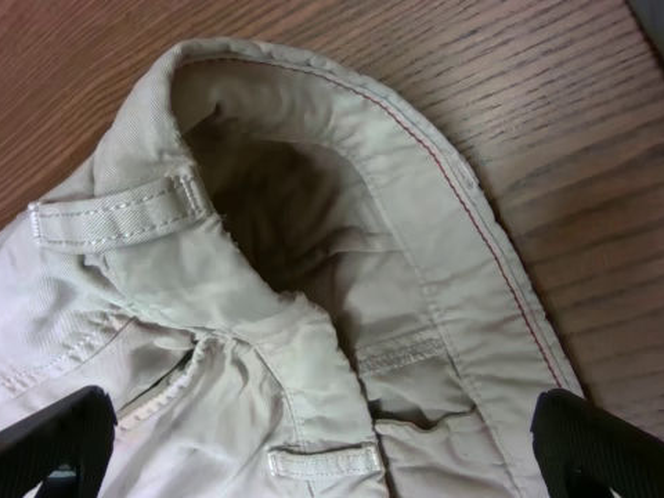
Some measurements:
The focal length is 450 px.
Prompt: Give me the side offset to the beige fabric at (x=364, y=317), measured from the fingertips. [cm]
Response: 1.6 cm right.

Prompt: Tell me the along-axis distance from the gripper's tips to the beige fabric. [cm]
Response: 7.7 cm.

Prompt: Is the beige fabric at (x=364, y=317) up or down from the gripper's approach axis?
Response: Down.

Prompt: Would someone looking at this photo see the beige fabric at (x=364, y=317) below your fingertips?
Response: No.

